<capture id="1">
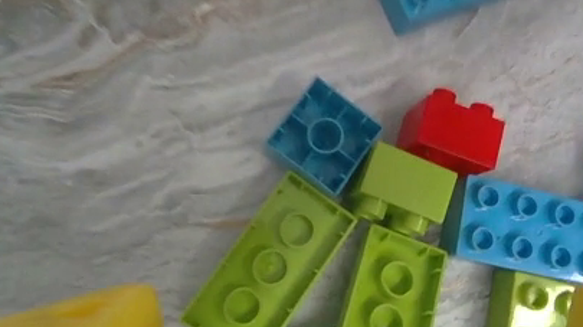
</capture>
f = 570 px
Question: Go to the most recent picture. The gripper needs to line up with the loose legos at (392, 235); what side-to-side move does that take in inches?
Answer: Right: 0.4 in

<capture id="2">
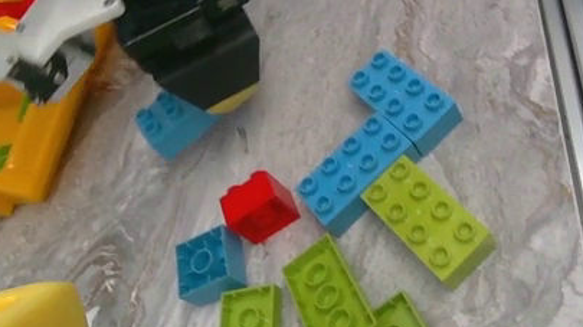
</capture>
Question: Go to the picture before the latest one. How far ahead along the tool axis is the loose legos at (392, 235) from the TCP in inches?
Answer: 4.0 in

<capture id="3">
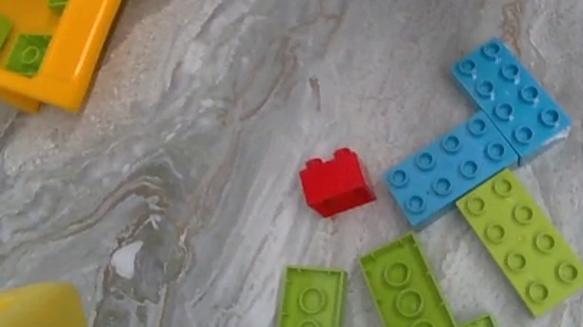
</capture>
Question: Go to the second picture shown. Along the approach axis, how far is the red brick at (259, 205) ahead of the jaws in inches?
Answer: 7.1 in

